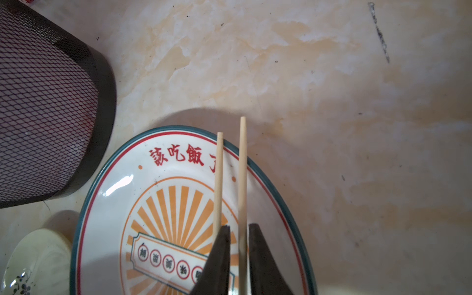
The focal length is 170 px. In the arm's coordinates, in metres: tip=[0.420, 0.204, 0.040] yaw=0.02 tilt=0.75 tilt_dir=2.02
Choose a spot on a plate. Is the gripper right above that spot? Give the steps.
Plate: pixel (120, 166)
Going straight down, the gripper lands at: (238, 239)
Gap right in the picture: about -0.115 m
Gap up in the picture: about 0.042 m
Picture right, in the arm's axes = (cos(yaw), sin(yaw)) = (cos(0.02), sin(0.02)) = (1.000, 0.020)
Picture up, in the arm's axes = (-sin(yaw), cos(yaw)) = (-0.020, 1.000)
Move = gap right * picture right + gap up * picture up = -0.115 * (1.000, 0.020) + 0.042 * (-0.020, 1.000) = (-0.116, 0.040) m
New position = tip + move = (0.420, 0.204) + (-0.116, 0.040) = (0.304, 0.244) m
Length of the move = sqrt((-0.116)^2 + 0.040^2) = 0.123 m
Lined up (within 0.02 m)? 0.123 >= 0.02, so no
